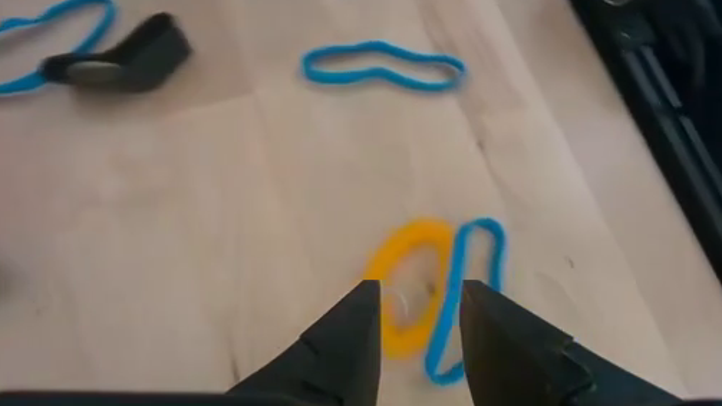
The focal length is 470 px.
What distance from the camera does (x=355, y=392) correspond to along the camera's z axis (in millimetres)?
64

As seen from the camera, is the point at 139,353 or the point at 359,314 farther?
the point at 139,353

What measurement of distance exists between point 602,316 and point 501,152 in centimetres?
9.0

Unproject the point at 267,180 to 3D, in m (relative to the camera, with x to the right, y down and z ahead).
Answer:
(-0.041, -0.010, 0.207)

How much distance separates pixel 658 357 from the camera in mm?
206

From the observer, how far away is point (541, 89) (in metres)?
0.244

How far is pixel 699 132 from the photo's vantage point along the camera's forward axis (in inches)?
9.75

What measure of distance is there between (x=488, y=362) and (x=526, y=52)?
0.210 metres

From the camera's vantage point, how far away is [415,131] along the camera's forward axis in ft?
0.736

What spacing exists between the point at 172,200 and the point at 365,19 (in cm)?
13.1

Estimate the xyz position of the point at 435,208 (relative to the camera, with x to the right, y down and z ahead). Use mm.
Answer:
(34, 3, 213)

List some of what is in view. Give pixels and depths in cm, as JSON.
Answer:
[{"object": "wooden bench", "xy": [200, 204], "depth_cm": 19.9}, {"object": "dark clip", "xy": [121, 65], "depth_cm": 19.3}]

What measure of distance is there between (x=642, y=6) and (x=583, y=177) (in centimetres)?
9.8

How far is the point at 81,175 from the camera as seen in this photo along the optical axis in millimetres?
196

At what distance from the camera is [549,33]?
0.842 feet

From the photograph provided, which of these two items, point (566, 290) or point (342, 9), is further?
point (342, 9)

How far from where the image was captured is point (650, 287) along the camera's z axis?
216 millimetres

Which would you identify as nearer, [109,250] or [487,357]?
[487,357]
